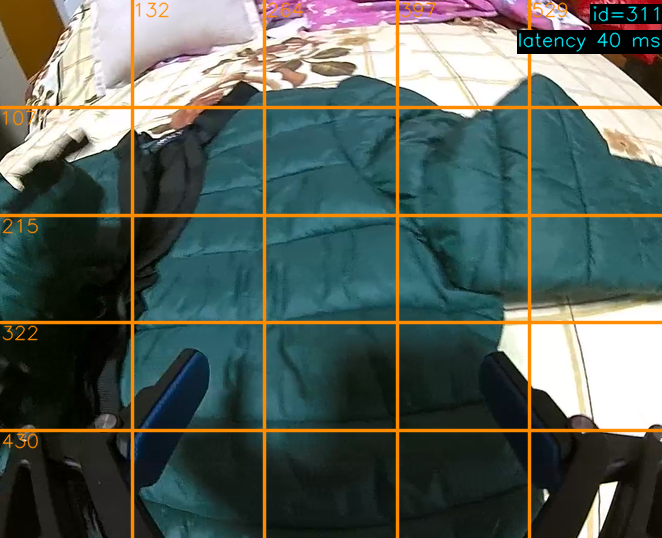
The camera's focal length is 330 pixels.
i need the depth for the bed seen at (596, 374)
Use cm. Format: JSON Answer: {"estimate_cm": 13.3}
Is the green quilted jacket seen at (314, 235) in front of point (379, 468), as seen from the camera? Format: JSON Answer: {"estimate": false}
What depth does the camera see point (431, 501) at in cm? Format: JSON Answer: {"estimate_cm": 10.0}
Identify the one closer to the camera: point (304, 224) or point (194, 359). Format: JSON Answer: {"estimate": "point (194, 359)"}
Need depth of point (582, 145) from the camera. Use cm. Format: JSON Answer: {"estimate_cm": 14.1}
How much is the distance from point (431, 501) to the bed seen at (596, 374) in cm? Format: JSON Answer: {"estimate_cm": 12.0}
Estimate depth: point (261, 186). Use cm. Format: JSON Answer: {"estimate_cm": 21.6}
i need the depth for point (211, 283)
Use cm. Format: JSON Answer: {"estimate_cm": 17.8}
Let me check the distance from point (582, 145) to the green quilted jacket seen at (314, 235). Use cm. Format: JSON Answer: {"estimate_cm": 17.3}
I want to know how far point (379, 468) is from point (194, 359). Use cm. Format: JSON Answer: {"estimate_cm": 8.2}
